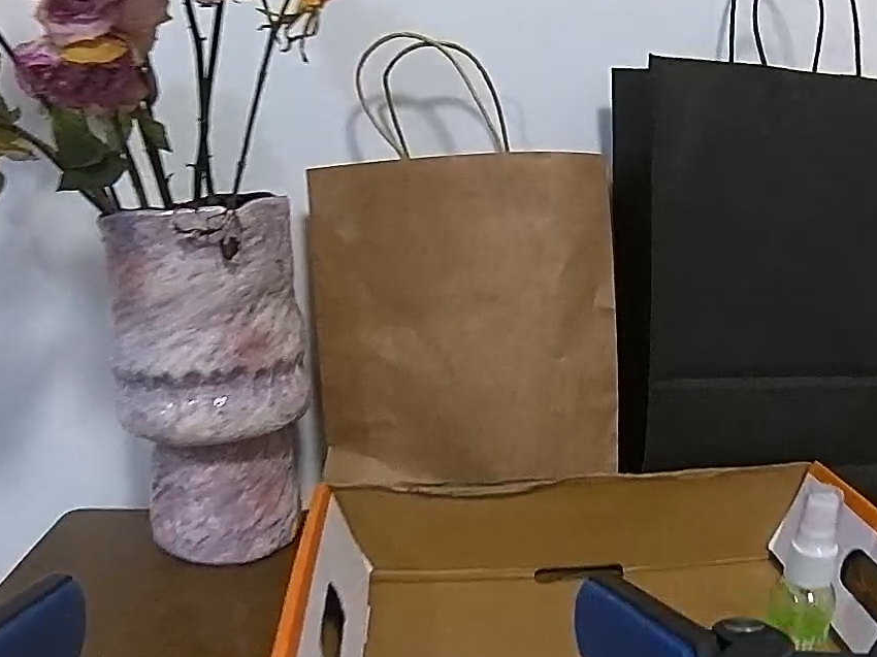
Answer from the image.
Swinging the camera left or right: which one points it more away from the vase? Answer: right
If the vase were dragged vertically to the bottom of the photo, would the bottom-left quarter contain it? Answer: yes
